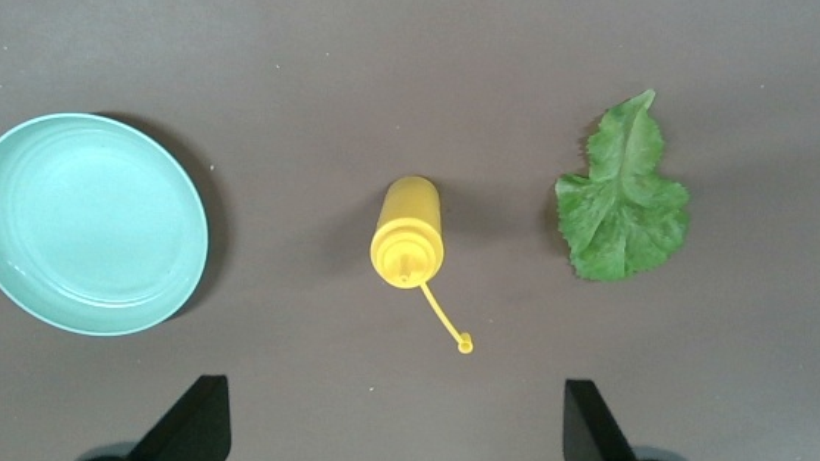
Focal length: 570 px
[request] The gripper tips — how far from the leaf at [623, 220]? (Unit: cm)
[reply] 38 centimeters
